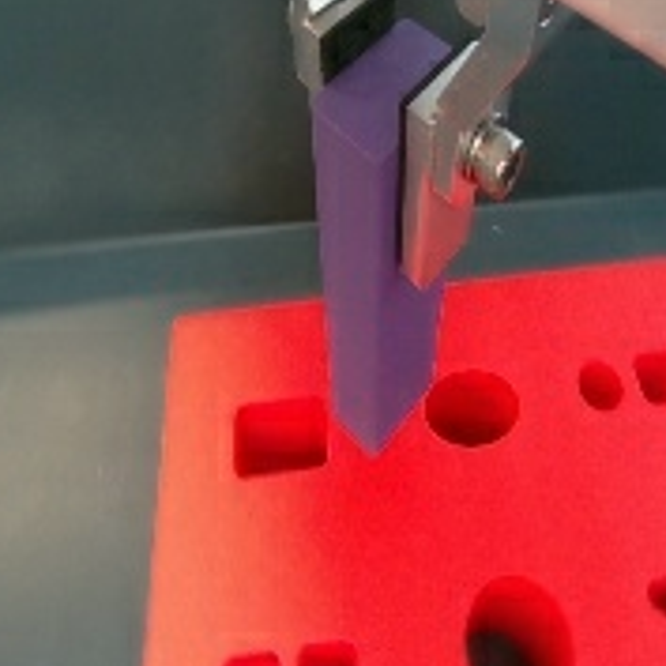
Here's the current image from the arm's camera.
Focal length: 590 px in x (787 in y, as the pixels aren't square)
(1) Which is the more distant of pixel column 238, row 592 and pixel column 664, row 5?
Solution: pixel column 238, row 592
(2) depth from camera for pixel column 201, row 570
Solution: about 0.206m
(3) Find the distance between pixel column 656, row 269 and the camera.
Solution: about 0.257m
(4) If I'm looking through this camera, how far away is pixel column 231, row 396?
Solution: about 0.237m
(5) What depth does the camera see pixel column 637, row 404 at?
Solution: about 0.226m
